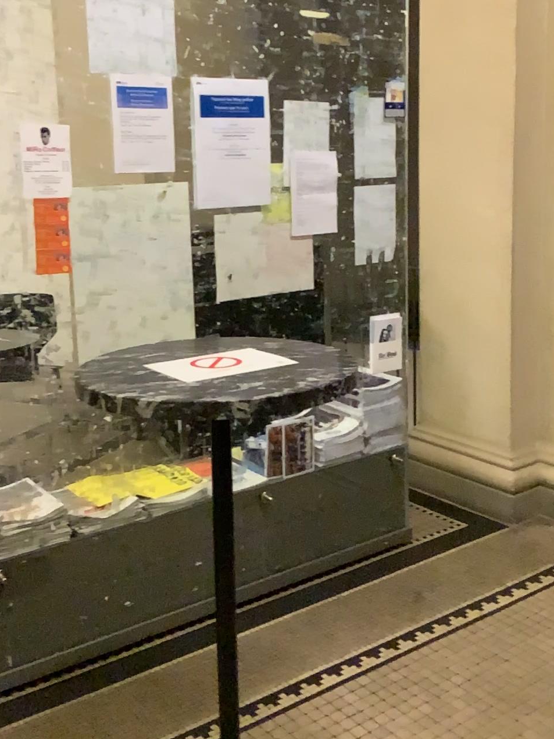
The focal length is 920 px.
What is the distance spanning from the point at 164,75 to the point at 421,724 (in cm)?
206

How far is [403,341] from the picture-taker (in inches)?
169

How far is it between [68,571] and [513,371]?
206 centimetres

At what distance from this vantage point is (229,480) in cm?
320

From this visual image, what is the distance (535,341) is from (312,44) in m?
1.63

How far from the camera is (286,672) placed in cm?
291

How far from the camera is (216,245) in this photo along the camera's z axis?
3.10 meters

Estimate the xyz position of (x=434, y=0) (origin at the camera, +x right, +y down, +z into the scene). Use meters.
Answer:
(0.69, -1.61, 3.92)

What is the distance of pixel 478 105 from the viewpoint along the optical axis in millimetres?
3848

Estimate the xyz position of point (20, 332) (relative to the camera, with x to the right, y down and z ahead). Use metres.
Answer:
(-0.76, -0.11, 2.74)

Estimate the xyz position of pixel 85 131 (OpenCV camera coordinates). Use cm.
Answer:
(-58, -71, 273)

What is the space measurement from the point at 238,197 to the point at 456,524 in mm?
1792

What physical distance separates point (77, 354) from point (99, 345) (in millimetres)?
73

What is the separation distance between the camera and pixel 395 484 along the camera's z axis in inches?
149

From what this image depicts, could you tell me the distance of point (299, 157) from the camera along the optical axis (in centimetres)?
322

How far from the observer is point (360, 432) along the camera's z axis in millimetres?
3648

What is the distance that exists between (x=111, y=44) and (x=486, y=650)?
2.22 metres

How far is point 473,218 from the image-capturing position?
3989 mm
